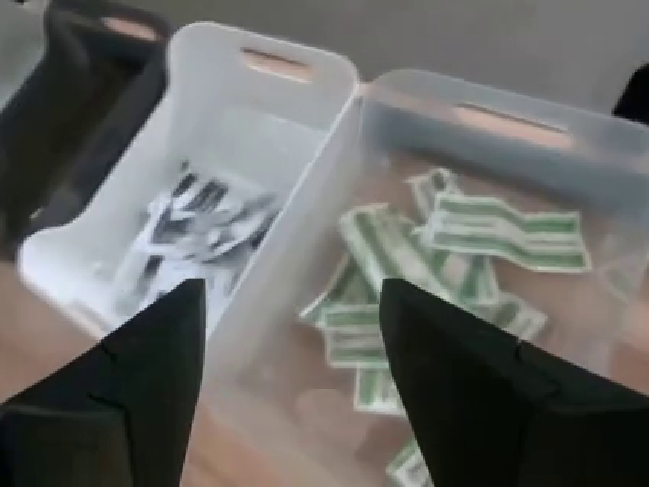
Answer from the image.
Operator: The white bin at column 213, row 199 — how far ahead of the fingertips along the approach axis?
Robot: 22.5 centimetres
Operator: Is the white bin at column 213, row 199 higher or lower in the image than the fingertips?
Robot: Higher
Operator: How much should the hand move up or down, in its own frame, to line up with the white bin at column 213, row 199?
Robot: Down: 5.5 centimetres
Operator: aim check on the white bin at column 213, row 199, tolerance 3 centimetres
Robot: No
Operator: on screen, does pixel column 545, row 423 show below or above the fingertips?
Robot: Below
